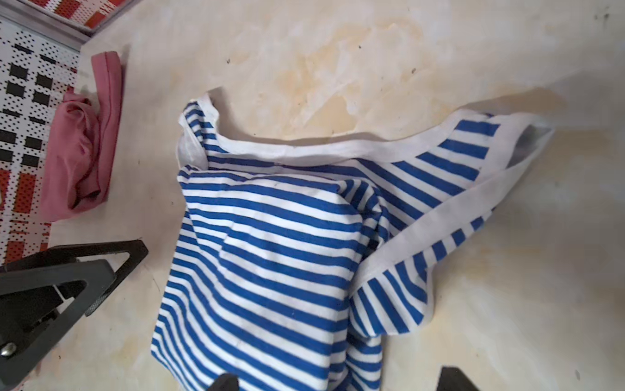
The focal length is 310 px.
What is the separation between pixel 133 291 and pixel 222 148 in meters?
0.192

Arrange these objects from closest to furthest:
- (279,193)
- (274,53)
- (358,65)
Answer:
(279,193) → (358,65) → (274,53)

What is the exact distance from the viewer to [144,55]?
0.434m

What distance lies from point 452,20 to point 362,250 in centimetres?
12.5

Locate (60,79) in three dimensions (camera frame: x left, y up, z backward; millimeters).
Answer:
(490, 208, -662)

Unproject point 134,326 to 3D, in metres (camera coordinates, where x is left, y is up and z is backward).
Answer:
(0.184, -0.128, -0.327)

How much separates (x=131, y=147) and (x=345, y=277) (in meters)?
0.368

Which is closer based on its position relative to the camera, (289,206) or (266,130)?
(289,206)

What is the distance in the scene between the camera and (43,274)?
0.693ft

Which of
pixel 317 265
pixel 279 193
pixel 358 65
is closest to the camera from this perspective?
pixel 317 265

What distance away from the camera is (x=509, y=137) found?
0.433ft

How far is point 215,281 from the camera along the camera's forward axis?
20.4cm

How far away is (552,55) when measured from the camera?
0.448ft

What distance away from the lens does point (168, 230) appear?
1.042 feet

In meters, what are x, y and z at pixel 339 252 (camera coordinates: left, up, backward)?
(-0.014, -0.027, -0.152)

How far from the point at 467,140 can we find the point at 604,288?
0.078 metres

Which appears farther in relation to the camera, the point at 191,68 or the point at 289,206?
the point at 191,68

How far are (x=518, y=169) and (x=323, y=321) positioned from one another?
0.108 metres

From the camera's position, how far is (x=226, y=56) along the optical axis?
0.306 meters

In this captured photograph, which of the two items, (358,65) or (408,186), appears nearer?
(408,186)

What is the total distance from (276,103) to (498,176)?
0.170 meters

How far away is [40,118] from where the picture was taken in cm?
63.7

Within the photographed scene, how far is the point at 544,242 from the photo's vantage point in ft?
0.405
